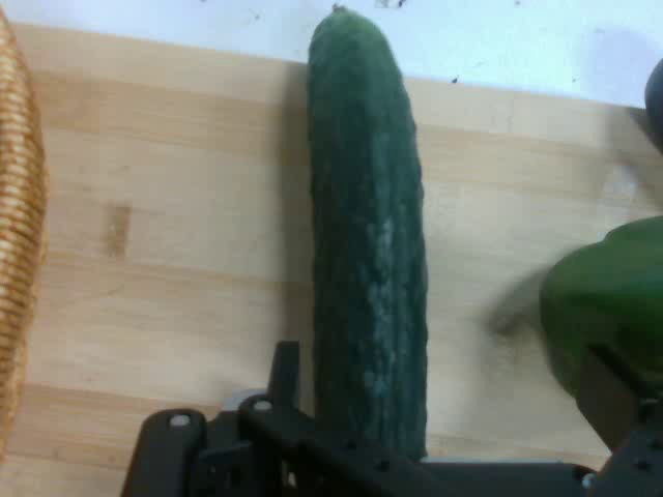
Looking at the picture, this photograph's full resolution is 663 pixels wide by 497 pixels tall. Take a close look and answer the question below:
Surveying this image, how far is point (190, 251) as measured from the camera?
0.235 metres

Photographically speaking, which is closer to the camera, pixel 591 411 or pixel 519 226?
pixel 591 411

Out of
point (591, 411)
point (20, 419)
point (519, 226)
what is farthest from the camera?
point (519, 226)

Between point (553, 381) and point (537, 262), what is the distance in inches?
1.77

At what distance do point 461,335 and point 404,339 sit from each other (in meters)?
0.060

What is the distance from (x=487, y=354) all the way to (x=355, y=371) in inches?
2.91

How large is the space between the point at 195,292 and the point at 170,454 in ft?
0.413

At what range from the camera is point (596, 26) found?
0.273 m

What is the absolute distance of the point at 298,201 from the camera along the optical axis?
24.2 cm

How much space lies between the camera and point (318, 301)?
0.650 feet

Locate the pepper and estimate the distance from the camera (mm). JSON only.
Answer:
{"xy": [611, 310], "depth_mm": 186}

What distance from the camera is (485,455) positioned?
22.5 centimetres

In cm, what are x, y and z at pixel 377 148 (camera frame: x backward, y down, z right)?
(-19.2, -3.1, 1.4)

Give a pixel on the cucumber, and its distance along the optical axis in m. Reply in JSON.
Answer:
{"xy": [368, 270], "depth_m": 0.184}

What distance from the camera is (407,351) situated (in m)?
0.181

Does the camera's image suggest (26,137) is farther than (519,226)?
No

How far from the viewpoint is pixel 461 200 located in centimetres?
24.7

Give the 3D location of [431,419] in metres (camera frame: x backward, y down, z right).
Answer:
(-0.226, 0.062, 0.036)

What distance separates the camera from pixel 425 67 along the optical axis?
26.4 centimetres
